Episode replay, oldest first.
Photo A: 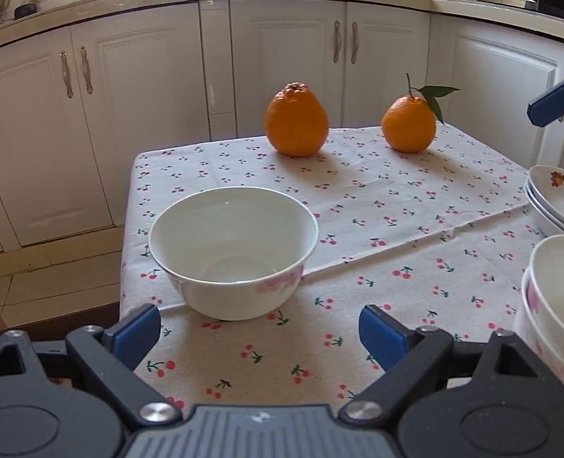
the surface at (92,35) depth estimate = 75.4 cm
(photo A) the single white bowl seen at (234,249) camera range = 27.2 cm
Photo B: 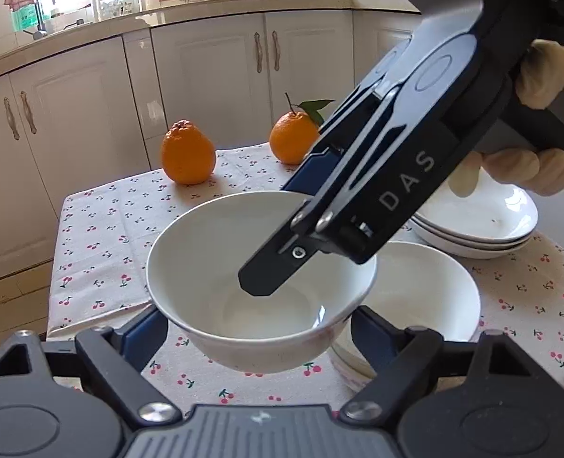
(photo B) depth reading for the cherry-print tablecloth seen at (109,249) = 38.3 cm
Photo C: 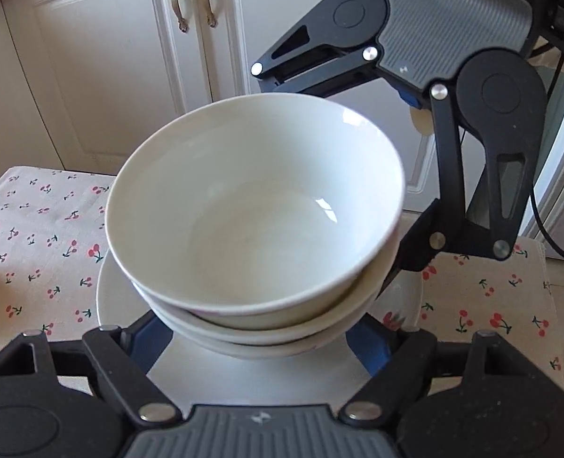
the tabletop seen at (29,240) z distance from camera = 26.7 cm
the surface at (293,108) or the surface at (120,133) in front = The surface at (293,108)
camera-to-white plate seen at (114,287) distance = 18.0 cm
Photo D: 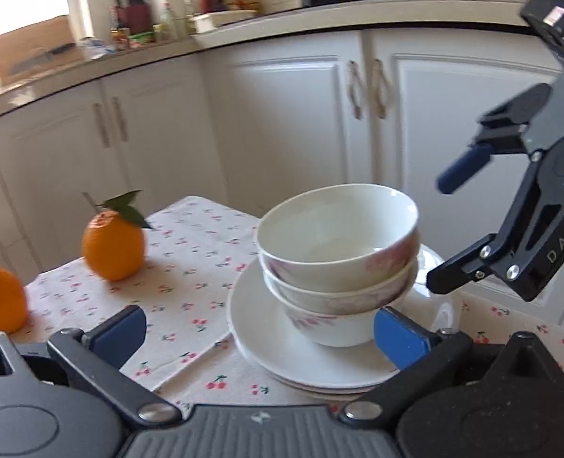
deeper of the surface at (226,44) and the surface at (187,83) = The surface at (187,83)
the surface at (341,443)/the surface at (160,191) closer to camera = The surface at (341,443)
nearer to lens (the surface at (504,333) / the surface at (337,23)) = The surface at (504,333)
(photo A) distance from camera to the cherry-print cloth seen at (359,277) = 26.4 cm
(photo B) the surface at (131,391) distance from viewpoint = 6.4 cm
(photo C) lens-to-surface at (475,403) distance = 5.8 cm
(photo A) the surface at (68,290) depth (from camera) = 99.8 cm
